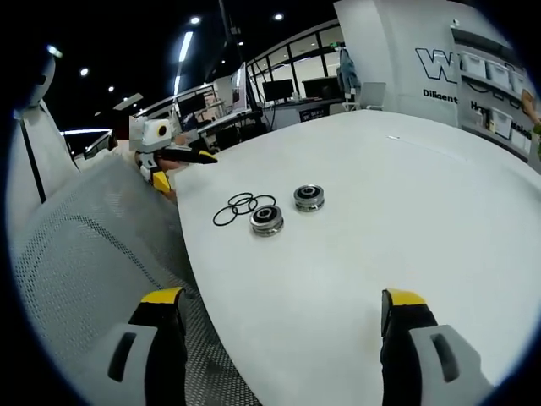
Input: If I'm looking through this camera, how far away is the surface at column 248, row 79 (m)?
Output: The surface at column 248, row 79 sits about 0.74 m away.
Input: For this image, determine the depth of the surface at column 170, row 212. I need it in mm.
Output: About 323 mm.
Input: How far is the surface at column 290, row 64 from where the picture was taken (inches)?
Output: It's 138 in away.
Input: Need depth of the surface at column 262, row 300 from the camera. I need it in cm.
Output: Depth: 15 cm.
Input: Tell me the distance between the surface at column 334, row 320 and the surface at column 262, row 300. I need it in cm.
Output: ~7 cm
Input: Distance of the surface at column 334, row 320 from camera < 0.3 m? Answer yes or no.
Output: yes
